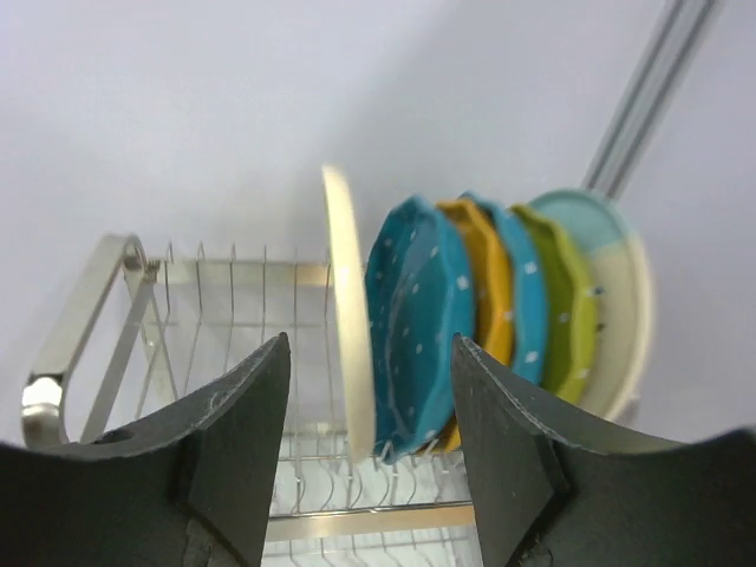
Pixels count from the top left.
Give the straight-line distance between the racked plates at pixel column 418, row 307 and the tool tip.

Around 0.177 m

